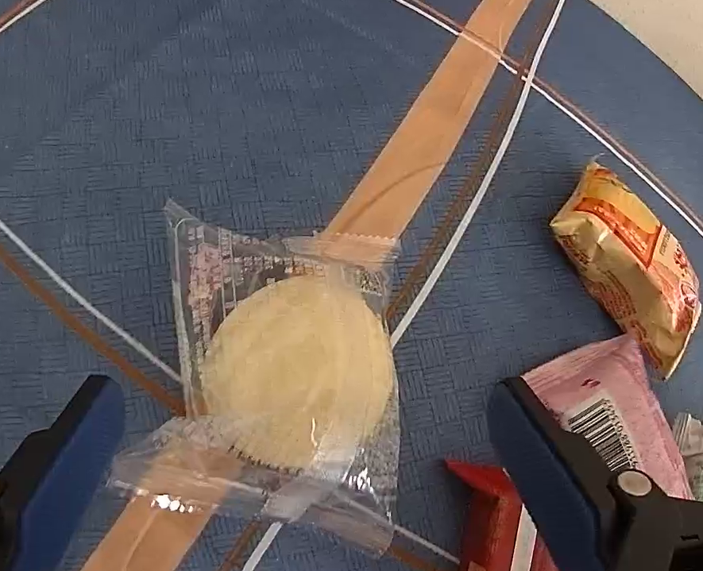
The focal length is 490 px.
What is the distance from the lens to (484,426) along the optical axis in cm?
17.5

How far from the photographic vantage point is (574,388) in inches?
6.55

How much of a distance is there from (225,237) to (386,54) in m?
0.14

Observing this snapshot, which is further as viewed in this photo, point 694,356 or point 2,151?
point 694,356

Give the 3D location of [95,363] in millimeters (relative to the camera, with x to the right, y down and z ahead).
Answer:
(-83, 27, 144)

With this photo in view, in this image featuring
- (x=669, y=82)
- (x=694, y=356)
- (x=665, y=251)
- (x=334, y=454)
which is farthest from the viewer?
(x=669, y=82)

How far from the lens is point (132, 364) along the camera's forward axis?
0.482 ft

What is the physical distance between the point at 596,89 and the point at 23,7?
329 mm

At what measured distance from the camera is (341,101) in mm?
201

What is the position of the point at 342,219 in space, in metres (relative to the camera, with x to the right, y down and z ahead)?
(-0.003, -0.025, 0.184)

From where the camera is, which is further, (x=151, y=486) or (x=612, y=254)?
(x=612, y=254)

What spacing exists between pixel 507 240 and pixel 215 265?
12.7 centimetres

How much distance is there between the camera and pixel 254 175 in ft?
0.59

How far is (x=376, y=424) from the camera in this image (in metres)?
0.13

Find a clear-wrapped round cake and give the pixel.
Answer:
[297, 371]

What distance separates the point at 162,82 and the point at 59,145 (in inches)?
2.02

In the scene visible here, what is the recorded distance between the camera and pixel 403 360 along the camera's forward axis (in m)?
0.17

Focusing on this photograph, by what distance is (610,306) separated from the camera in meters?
0.20
